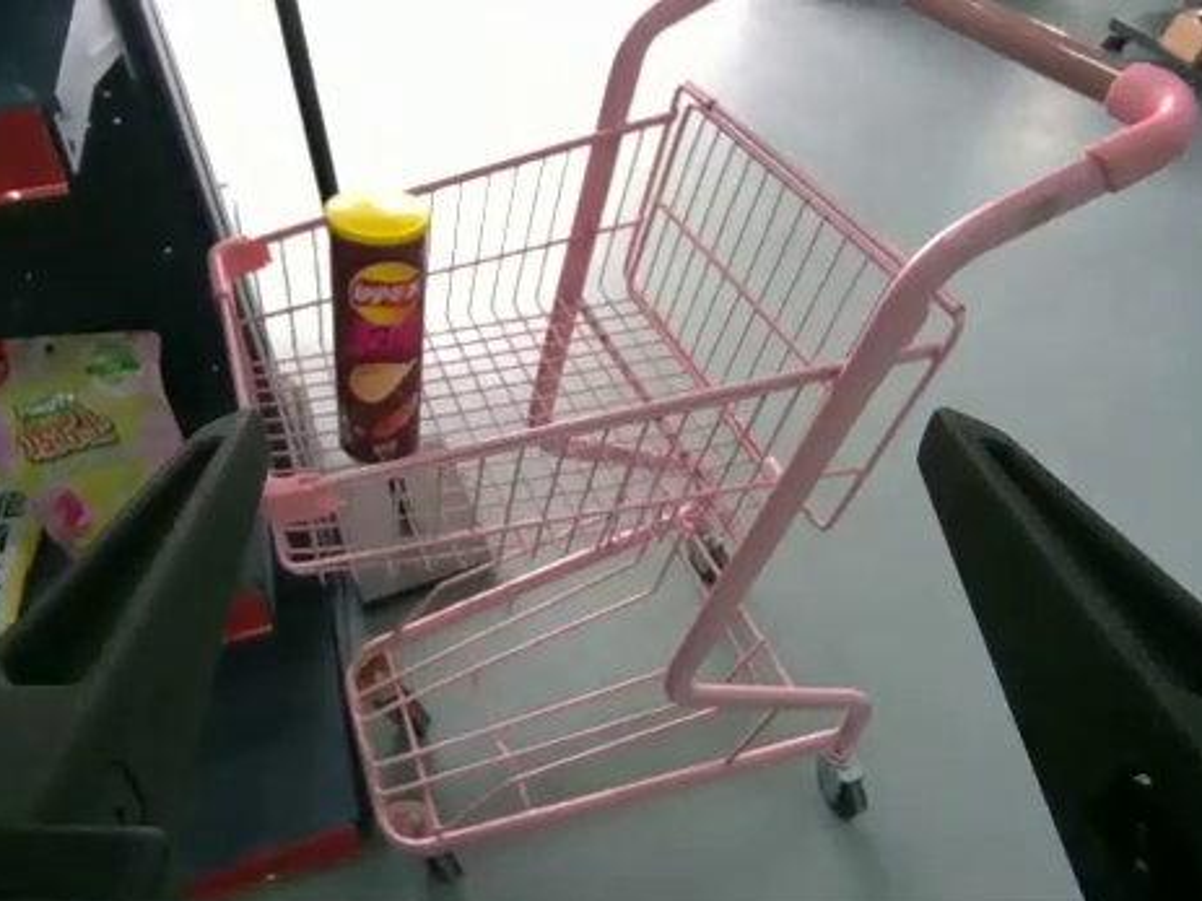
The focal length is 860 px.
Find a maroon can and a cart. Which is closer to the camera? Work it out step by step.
Maroon can: pixel (377, 328), depth ≈ 60.2 cm
Cart: pixel (917, 286), depth ≈ 48.4 cm
Depths: 48.4 < 60.2
Closer to the camera: cart
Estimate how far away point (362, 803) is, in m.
1.02
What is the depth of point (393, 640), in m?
1.14
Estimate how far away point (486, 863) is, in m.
1.07
